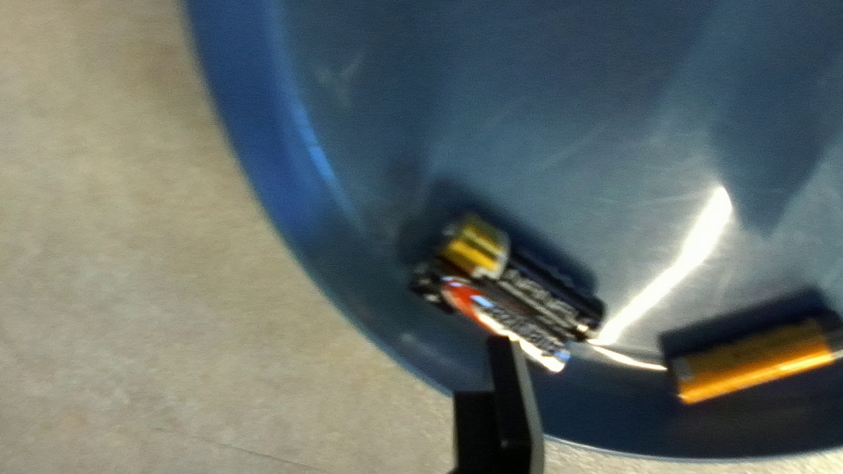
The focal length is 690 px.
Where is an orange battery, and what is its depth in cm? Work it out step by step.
Location: (806, 344)
Endpoints: (756, 333), (770, 381)
Size in the image = √((770 - 756)² + (381 - 333)²) = 50 px
True size ≈ 1.4 cm
Distance from the camera = focal length · true size / size in the image = 690 · 1.4 / 50 = 19.3 cm
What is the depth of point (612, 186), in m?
0.18
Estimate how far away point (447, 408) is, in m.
0.23
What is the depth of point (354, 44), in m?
0.15
